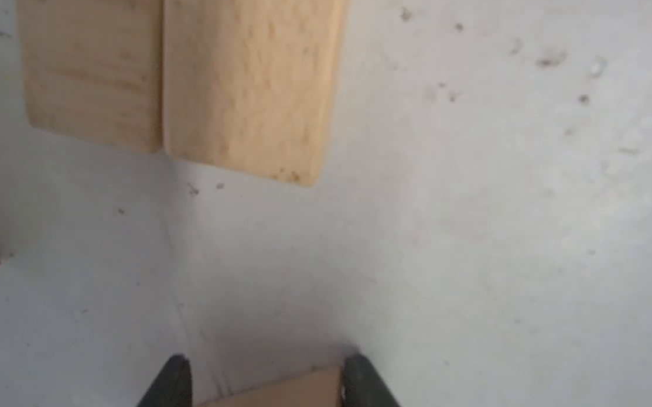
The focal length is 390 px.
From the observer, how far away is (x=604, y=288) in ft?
0.28

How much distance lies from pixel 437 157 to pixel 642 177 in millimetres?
33

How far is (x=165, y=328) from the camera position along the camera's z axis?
0.347ft

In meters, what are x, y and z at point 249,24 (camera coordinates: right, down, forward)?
(-0.012, -0.026, 0.057)

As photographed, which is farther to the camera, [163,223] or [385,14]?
[163,223]

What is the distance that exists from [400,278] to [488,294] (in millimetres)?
17

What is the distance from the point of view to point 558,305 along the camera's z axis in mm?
88

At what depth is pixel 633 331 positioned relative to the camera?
88 millimetres

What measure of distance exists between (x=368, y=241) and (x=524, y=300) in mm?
32

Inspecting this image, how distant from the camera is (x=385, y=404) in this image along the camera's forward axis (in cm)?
8.4

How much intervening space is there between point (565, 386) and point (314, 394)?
0.05m

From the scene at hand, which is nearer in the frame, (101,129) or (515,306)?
(101,129)

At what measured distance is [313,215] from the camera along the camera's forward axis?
0.09 m

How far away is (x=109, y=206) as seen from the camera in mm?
92

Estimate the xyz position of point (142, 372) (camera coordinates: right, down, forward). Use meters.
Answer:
(-0.054, 0.045, 0.114)

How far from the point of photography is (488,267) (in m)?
0.09

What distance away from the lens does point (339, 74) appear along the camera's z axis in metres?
0.07

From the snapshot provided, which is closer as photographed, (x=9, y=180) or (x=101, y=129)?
(x=101, y=129)

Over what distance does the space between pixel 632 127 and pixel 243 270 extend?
0.257 ft

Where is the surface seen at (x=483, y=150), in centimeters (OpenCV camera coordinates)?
(2.8, -1.0, 7.6)
